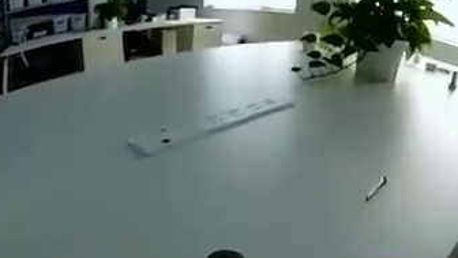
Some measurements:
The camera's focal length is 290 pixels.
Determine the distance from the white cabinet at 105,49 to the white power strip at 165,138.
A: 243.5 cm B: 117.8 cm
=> A
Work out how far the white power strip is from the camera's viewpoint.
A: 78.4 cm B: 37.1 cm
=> B
